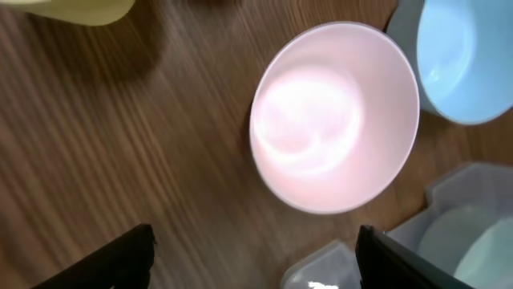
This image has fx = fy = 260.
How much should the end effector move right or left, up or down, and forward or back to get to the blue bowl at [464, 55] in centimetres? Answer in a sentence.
From the current fingertip position, the blue bowl at [464, 55] is reached by moving 18.8 centimetres right, 4.2 centimetres up and 17.5 centimetres forward.
